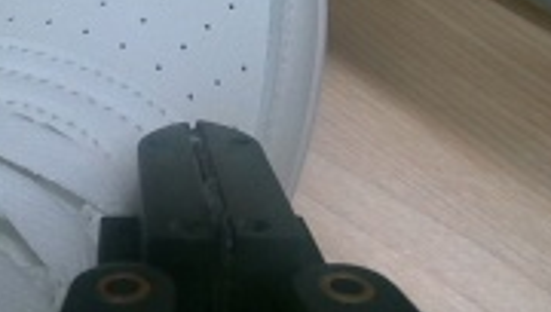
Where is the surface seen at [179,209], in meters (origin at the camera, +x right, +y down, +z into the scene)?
(-0.013, 0.007, 0.087)

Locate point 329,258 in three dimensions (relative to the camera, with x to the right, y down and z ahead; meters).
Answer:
(0.013, 0.027, 0.180)

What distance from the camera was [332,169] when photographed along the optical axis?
186 millimetres

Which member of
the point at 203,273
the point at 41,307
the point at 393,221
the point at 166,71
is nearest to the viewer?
the point at 203,273

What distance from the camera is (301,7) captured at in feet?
0.508

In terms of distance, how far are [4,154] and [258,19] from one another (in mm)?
66

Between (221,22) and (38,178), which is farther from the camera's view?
(221,22)

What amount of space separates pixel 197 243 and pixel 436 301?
11.4 centimetres

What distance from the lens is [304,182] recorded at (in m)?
0.184

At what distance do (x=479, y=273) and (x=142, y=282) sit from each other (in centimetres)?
12.9

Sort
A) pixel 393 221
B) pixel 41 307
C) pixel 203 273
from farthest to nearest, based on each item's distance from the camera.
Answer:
pixel 393 221, pixel 41 307, pixel 203 273

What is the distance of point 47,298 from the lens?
0.108 metres

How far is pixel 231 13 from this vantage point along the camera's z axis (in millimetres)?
152

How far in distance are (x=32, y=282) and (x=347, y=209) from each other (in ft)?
0.315

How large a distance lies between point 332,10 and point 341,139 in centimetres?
3.8

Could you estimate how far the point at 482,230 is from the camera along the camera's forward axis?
0.187 metres

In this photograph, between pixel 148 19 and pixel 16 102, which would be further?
pixel 148 19

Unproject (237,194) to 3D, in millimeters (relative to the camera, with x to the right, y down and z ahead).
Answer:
(-6, 5, 93)

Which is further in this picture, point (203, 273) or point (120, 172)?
point (120, 172)

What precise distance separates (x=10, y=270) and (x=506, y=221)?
0.131 meters

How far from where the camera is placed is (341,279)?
0.079 meters

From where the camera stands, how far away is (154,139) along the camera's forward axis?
0.119 meters

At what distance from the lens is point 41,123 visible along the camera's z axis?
122mm
